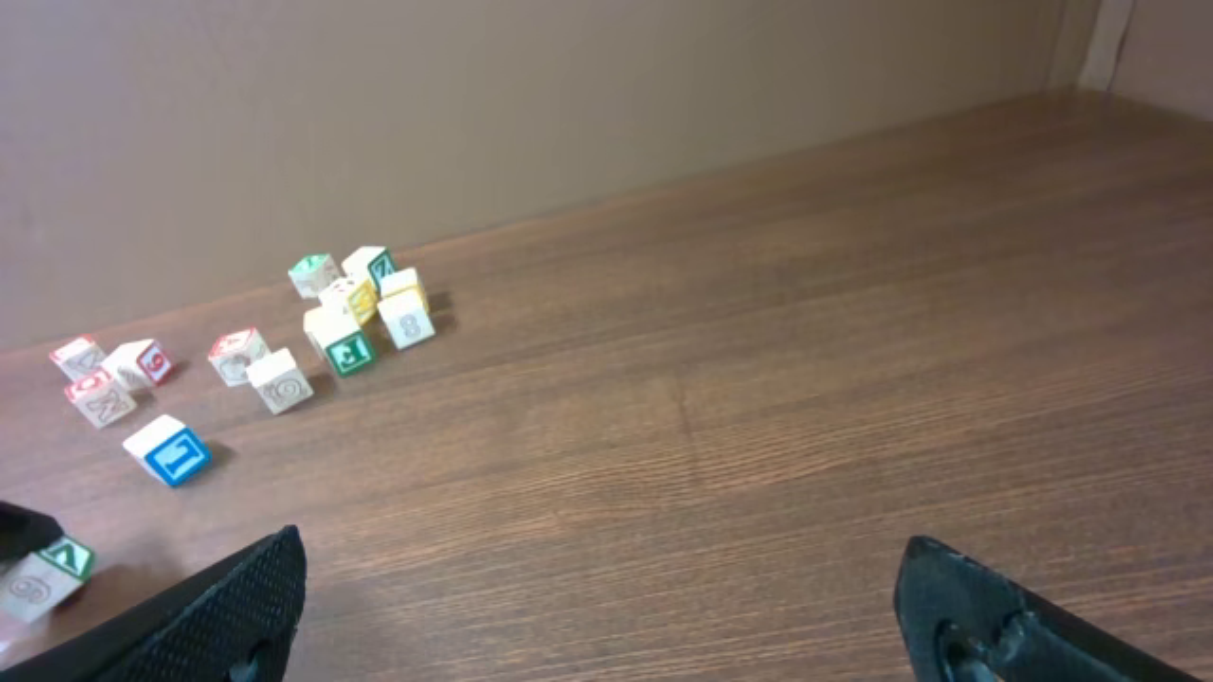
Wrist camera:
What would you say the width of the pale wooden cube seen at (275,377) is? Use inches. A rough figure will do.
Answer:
1in
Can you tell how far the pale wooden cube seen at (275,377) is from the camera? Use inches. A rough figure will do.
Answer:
17in
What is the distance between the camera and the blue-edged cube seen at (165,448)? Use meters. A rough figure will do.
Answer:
0.38m
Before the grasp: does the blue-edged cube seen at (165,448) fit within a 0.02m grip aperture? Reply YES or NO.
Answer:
NO
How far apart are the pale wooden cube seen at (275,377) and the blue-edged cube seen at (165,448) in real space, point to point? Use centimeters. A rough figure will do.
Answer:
8cm
